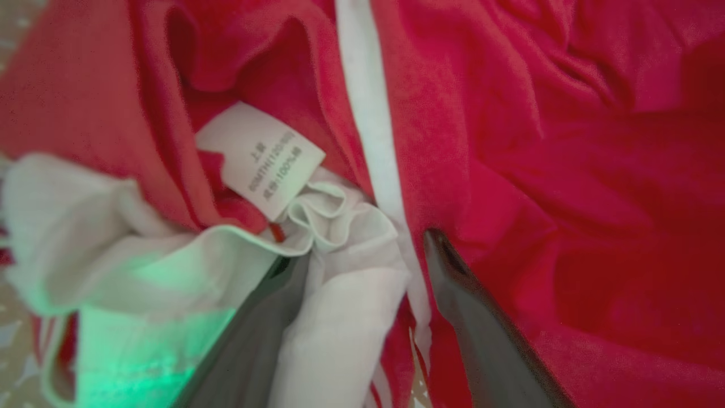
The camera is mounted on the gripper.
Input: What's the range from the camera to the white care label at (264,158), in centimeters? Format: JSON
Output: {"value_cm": 8.7}
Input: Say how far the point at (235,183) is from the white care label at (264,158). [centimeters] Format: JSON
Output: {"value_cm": 1.2}
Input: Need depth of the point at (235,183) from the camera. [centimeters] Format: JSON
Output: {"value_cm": 8.6}
